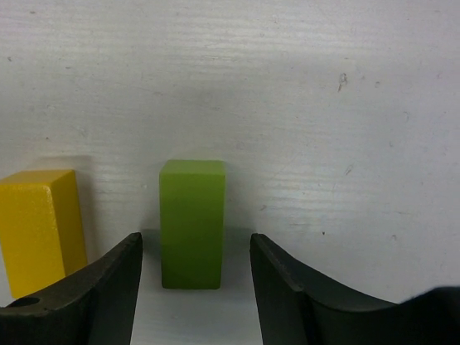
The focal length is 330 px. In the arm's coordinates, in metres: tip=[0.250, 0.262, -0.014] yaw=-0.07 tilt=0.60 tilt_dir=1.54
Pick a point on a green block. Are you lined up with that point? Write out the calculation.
Green block: pixel (191, 185)
Spot straight below the gripper: (198, 236)
Offset right in the picture: about -0.001 m
Offset up in the picture: about 0.029 m
Picture right, in the arm's axes = (cos(yaw), sin(yaw)) = (cos(-0.07), sin(-0.07)) = (0.998, -0.070)
Picture up, in the arm's axes = (-sin(yaw), cos(yaw)) = (0.070, 0.998)
Move = offset right * picture right + offset up * picture up = -0.001 * (0.998, -0.070) + 0.029 * (0.070, 0.998) = (0.001, 0.029) m
New position = tip + move = (0.250, 0.262) + (0.001, 0.029) = (0.251, 0.291) m
Distance to move = sqrt(0.001^2 + 0.029^2) = 0.029 m
Lined up (within 0.02 m)? 0.029 >= 0.02, so no
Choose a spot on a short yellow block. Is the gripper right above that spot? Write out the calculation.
Short yellow block: pixel (35, 203)
Spot straight below the gripper: (198, 236)
Offset right in the picture: about -0.060 m
Offset up in the picture: about 0.022 m
Picture right, in the arm's axes = (cos(yaw), sin(yaw)) = (cos(-0.07), sin(-0.07)) = (0.998, -0.070)
Picture up, in the arm's axes = (-sin(yaw), cos(yaw)) = (0.070, 0.998)
Move = offset right * picture right + offset up * picture up = -0.060 * (0.998, -0.070) + 0.022 * (0.070, 0.998) = (-0.058, 0.026) m
New position = tip + move = (0.250, 0.262) + (-0.058, 0.026) = (0.192, 0.288) m
Distance to move = sqrt((-0.058)^2 + 0.026^2) = 0.064 m
Lined up (within 0.02 m)? 0.064 >= 0.02, so no
